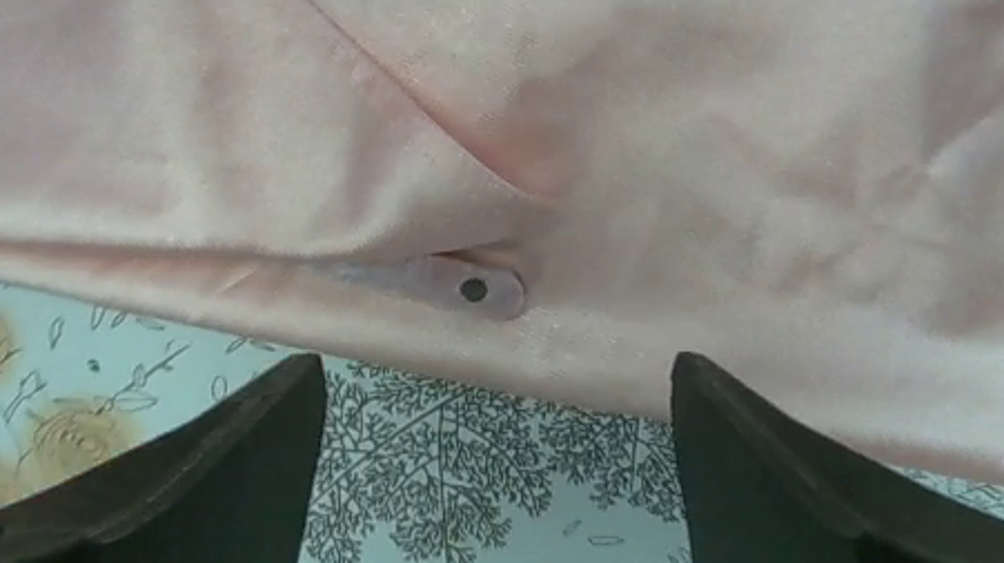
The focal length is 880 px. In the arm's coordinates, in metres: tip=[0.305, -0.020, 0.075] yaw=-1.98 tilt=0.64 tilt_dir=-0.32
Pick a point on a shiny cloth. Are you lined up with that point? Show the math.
Shiny cloth: pixel (717, 30)
Going straight down, the gripper lands at: (518, 279)
Gap right in the image ≈ 0.045 m
Gap up in the image ≈ 0.059 m
Image right, in the arm's axes = (cos(yaw), sin(yaw)) = (cos(-1.98), sin(-1.98)) = (-0.398, -0.917)
Image up, in the arm's axes = (-sin(yaw), cos(yaw)) = (0.917, -0.398)
Move = gap right · image right + gap up · image up = 0.045 · (-0.398, -0.917) + 0.059 · (0.917, -0.398) = (0.036, -0.065) m
Target = tip + move = (0.305, -0.020) + (0.036, -0.065) = (0.341, -0.085) m
Length of the move = √(0.036² + (-0.065)²) = 0.074 m
Lined up (within 0.02 m)? 0.074 ≥ 0.02, so no
